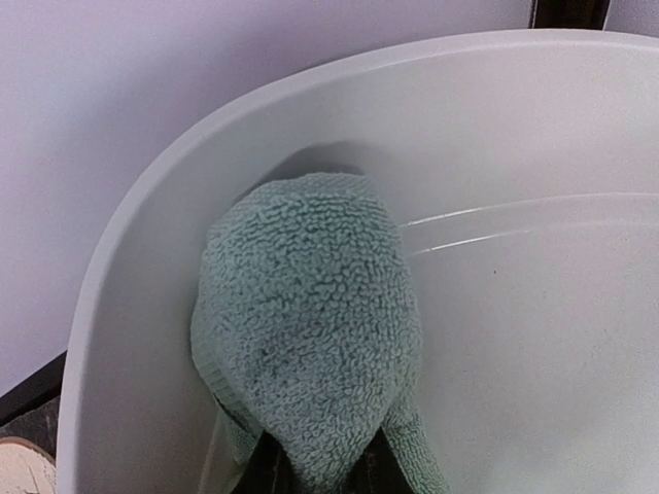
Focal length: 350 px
- From the viewpoint of this shot, is the spot at (486, 406) under 20 centimetres away?
- yes
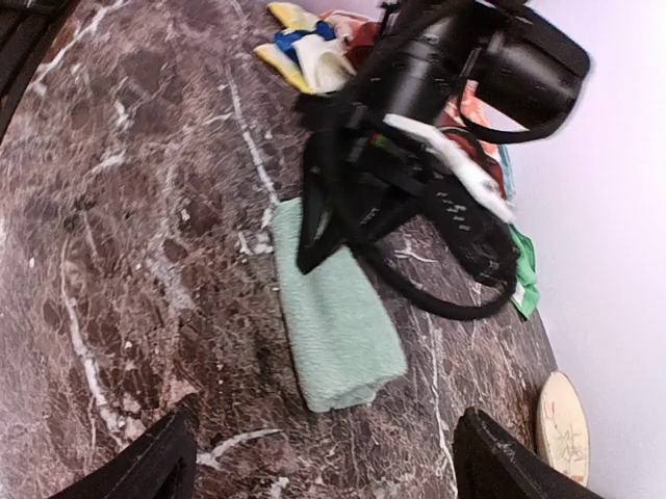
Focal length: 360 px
- From the viewpoint of this shot, is the spot at (384, 448) under 10 centimetres away?
- no
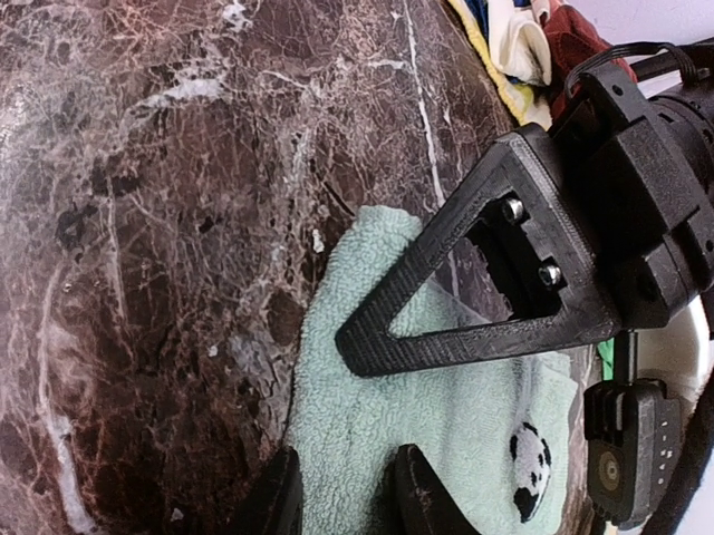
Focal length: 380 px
- From the viewpoint of this shot, is the spot at (331, 164) under 6.4 centimetres away?
- no
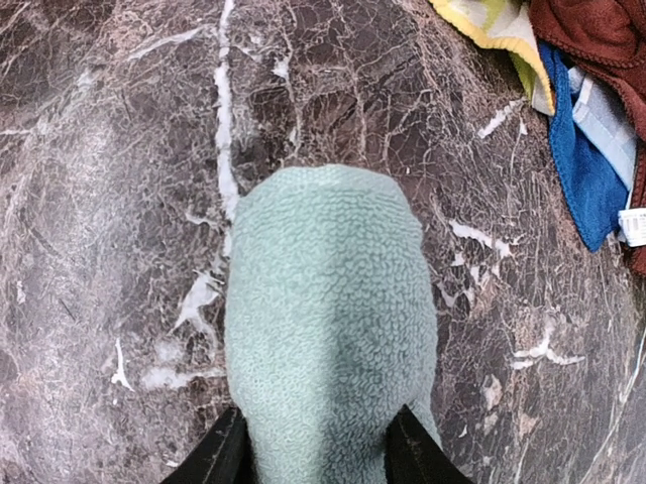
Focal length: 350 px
- From the viewpoint of this shot, is the spot at (338, 209) under 10 centimetres away?
- yes
